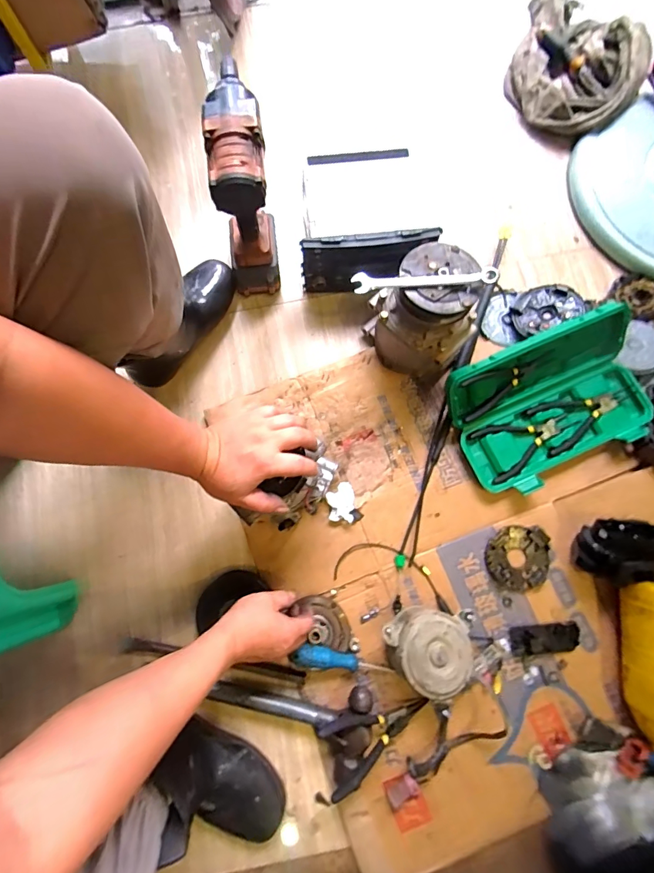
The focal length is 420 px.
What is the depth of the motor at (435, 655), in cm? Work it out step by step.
Opposite edges: (430, 608), (430, 700)
Actual size parallel to the image plane ≈ 12.6 cm
Apparent size = 700 - 608 = 92 px
Distance = focal length * actual size / apparent size = 420 * 12.6 / 92 = 57.5 cm
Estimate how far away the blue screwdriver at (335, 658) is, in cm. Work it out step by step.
Opposite edges: (289, 657), (395, 672)
Actual size parallel to the image plane ≈ 15.0 cm
Apparent size = sqrt((395 - 289)^2 + (672 - 657)^2) = 107 px
Distance = focal length * actual size / apparent size = 420 * 15.0 / 107 = 58.9 cm
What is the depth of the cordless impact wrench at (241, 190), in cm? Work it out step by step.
Opposite edges: (224, 58), (254, 295)
Actual size parallel to the image plane ≈ 35.2 cm
Apparent size = sqrt((254 - 224)^2 + (295 - 58)^2) = 239 px
Distance = focal length * actual size / apparent size = 420 * 35.2 / 239 = 61.9 cm
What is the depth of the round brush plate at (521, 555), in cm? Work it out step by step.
Opposite edges: (517, 524), (517, 594)
Actual size parallel to the image plane ≈ 10.2 cm
Apparent size = 594 - 524 = 70 px
Distance = focal length * actual size / apparent size = 420 * 10.2 / 70 = 61.2 cm
